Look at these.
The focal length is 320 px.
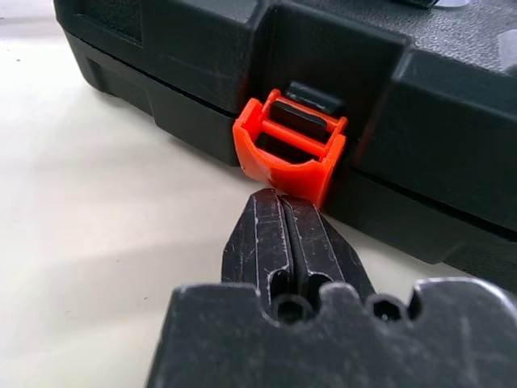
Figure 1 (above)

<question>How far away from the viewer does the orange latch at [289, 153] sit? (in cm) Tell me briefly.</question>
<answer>Close to 9.0cm.</answer>
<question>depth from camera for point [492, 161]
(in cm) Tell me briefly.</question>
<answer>Estimated at 6.7cm.</answer>
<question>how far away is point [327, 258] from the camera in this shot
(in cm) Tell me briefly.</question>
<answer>About 6.3cm from the camera.</answer>
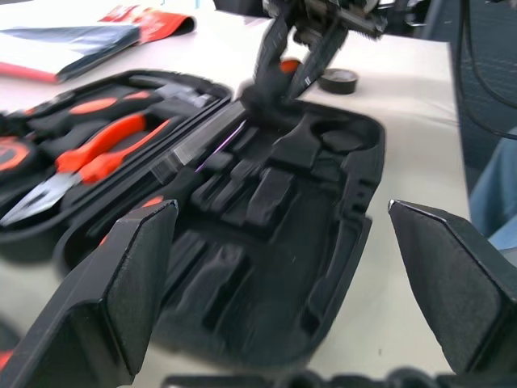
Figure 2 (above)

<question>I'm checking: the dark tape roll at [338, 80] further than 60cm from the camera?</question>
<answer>No</answer>
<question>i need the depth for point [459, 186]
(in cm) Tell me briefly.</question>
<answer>It's roughly 25.0cm from the lens.</answer>
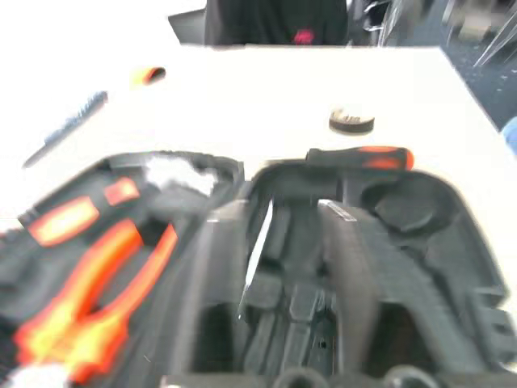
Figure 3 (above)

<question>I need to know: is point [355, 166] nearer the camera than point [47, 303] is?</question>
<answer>No</answer>
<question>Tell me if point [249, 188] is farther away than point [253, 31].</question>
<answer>No</answer>
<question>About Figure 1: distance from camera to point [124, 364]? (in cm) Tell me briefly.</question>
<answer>Around 7.8cm.</answer>
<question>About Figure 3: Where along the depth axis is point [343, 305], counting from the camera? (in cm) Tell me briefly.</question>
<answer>I'd say 7.2cm.</answer>
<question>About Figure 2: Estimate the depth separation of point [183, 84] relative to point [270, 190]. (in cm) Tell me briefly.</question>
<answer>Close to 13.8cm.</answer>
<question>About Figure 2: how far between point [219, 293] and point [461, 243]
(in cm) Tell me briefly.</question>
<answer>Around 10.7cm.</answer>
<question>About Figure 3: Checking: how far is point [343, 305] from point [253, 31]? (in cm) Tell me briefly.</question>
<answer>Estimated: 85.8cm.</answer>
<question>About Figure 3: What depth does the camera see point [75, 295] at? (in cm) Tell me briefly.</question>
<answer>Depth: 16.2cm.</answer>
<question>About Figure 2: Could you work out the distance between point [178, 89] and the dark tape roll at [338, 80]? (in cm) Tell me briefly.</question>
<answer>It's about 20.0cm.</answer>
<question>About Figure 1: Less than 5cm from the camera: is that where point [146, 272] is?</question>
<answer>No</answer>
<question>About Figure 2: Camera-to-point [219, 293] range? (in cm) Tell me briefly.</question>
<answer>Estimated at 14.8cm.</answer>
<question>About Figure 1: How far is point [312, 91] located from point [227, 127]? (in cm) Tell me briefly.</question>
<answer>Approximately 2.9cm.</answer>
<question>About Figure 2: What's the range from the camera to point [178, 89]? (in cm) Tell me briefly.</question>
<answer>Close to 33.3cm.</answer>
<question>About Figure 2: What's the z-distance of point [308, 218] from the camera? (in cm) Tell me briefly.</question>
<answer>Point [308, 218] sits about 20.7cm away.</answer>
